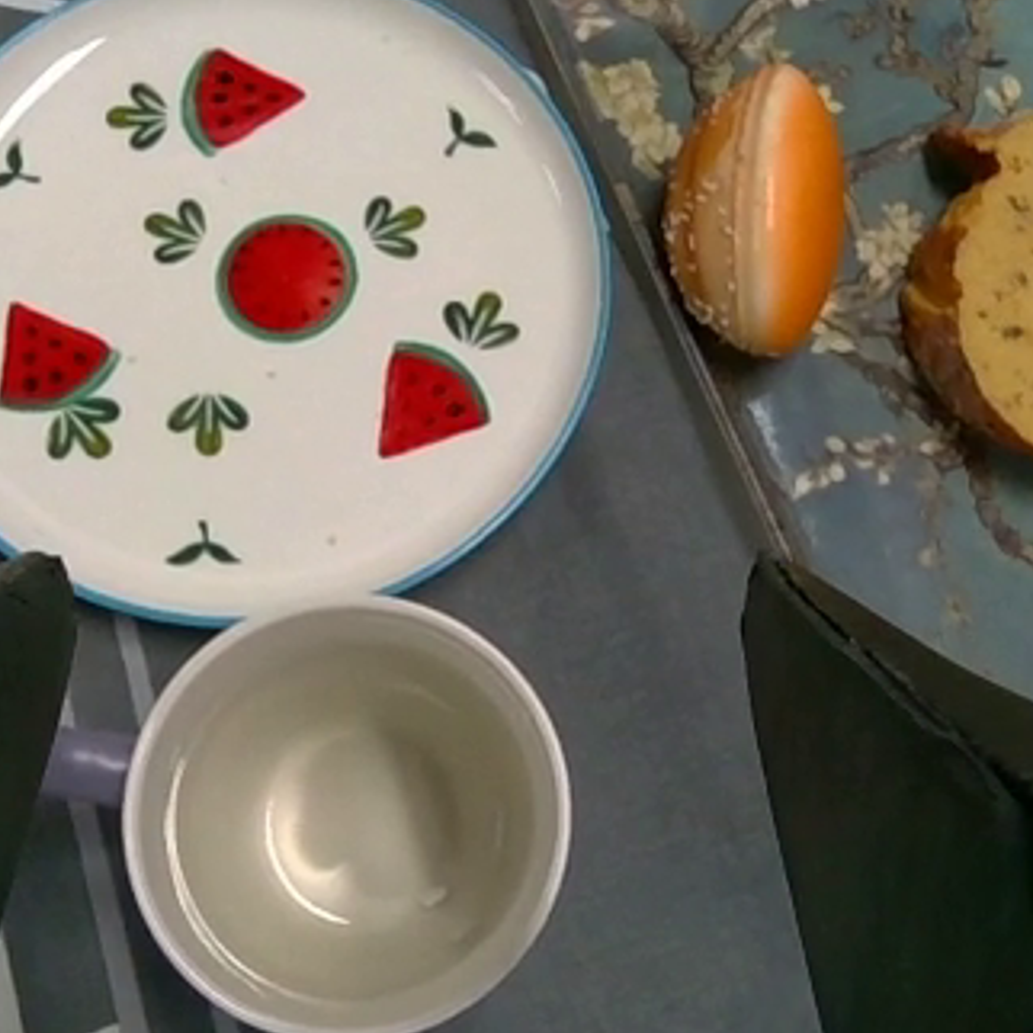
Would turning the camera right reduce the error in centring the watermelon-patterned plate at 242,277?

no

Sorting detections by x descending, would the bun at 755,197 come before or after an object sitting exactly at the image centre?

before

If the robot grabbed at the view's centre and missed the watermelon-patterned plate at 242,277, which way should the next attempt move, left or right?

left

